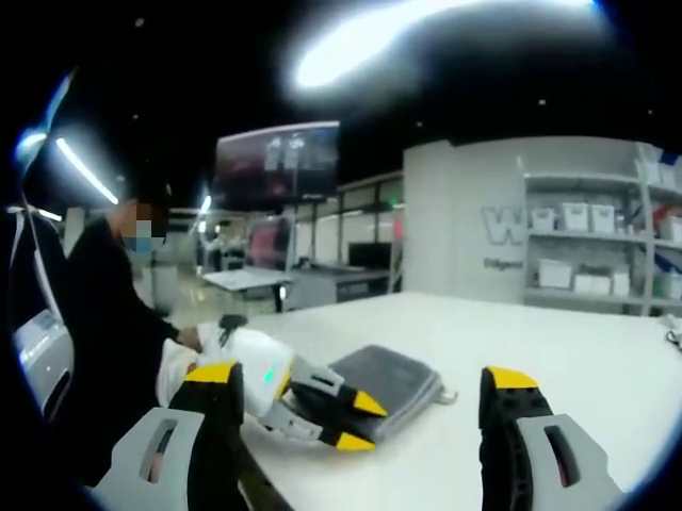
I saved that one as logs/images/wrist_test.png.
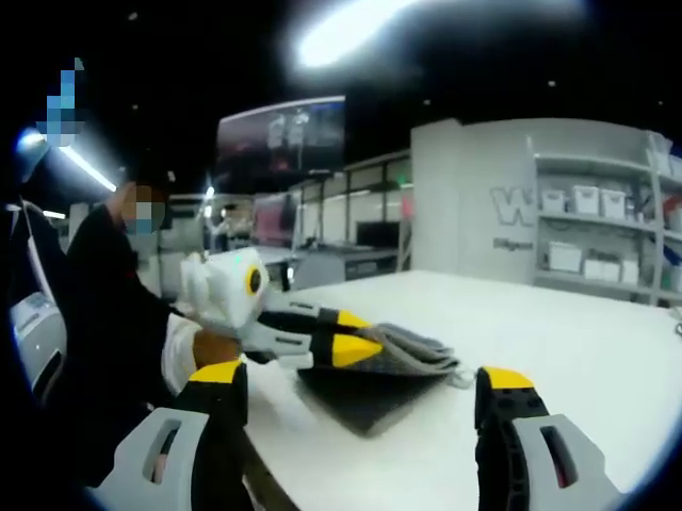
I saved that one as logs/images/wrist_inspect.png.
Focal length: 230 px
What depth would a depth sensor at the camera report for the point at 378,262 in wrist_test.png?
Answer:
333 centimeters
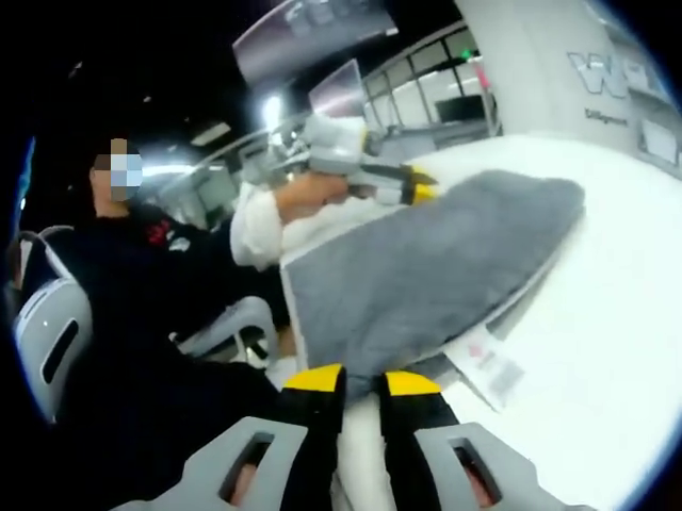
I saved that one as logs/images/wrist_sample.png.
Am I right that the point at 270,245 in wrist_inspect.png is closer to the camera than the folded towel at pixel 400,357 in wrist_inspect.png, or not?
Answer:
nope
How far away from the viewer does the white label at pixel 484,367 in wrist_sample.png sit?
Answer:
10 centimeters
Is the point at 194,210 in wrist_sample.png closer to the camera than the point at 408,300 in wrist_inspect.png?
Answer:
nope
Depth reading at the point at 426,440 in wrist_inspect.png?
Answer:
18 centimeters
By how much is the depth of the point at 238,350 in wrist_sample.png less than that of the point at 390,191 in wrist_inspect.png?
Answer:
340 centimeters
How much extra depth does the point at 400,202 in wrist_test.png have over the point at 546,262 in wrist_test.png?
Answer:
216 centimeters
